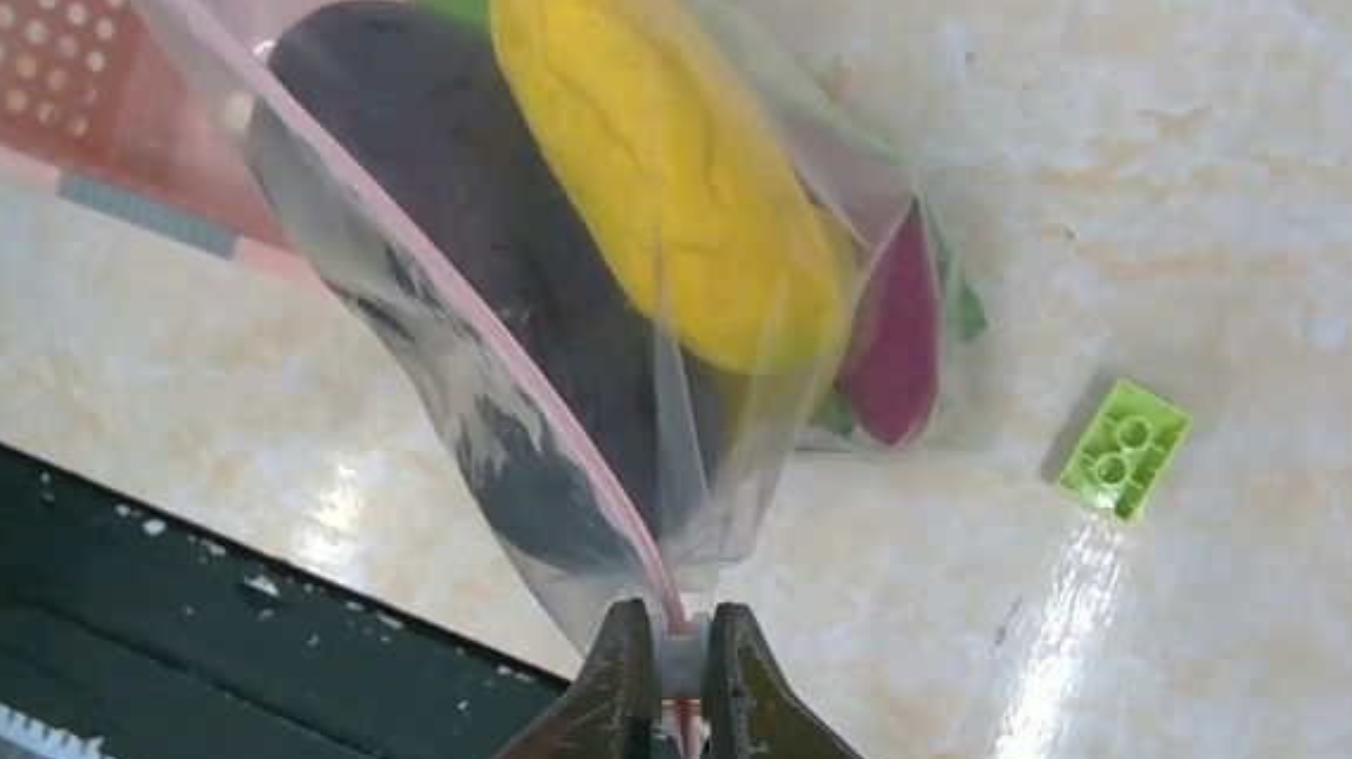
<question>Suppose the picture is rotated 270 degrees clockwise. Is the green block located at (x=1134, y=432) then in the bottom or top half?</question>
<answer>Top</answer>
<question>If paper is unrolled rightward across the image from beyond both, which of the yellow fruit located at (x=646, y=119) or the green block located at (x=1134, y=432) vanishes under it first?</question>
<answer>The yellow fruit</answer>
<question>Sweeping your gaze down the frame from its upper edge, which would you notice first, the yellow fruit located at (x=646, y=119) or the green block located at (x=1134, y=432)?</question>
<answer>The yellow fruit</answer>
